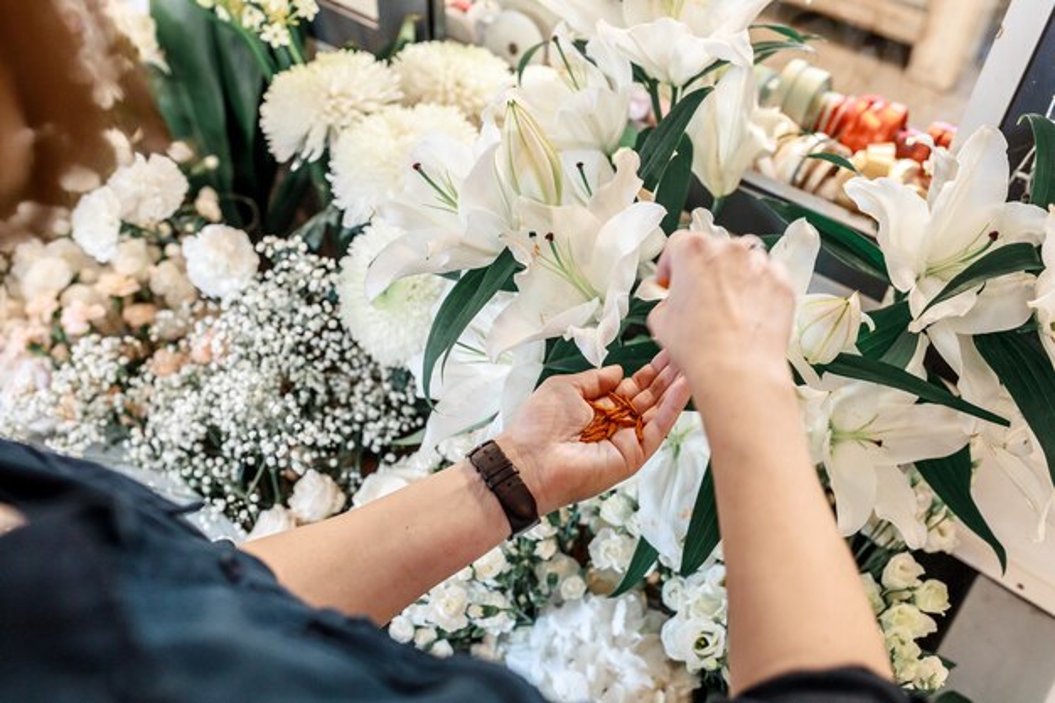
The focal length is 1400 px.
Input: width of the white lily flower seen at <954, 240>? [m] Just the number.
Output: 0.145
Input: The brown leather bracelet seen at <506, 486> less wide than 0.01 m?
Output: no
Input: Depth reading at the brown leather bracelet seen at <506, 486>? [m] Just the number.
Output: 0.986
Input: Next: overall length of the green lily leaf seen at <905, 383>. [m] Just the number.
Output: 0.134
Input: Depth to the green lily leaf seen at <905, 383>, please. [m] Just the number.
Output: 0.937
